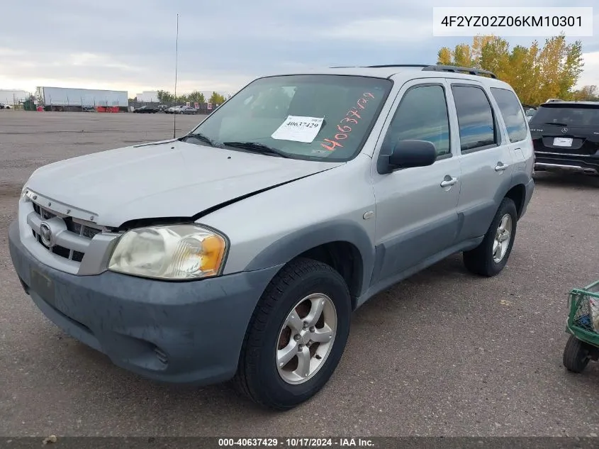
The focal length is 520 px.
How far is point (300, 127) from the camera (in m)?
3.320
